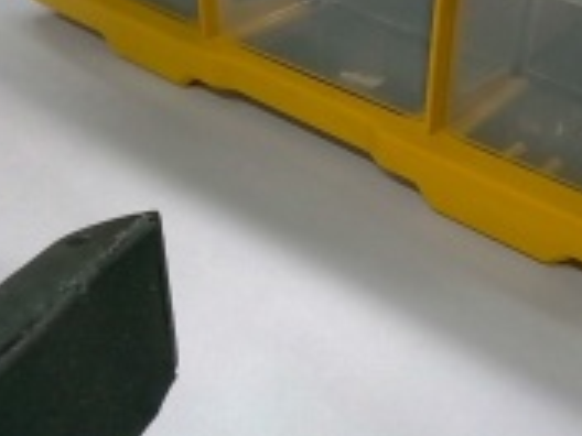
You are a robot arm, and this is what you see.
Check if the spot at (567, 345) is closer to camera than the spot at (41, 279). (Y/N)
N
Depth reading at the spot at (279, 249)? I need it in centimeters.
24.7 cm
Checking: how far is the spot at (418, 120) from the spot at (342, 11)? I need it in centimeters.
5.1 cm
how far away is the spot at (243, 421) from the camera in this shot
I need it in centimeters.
19.3 cm
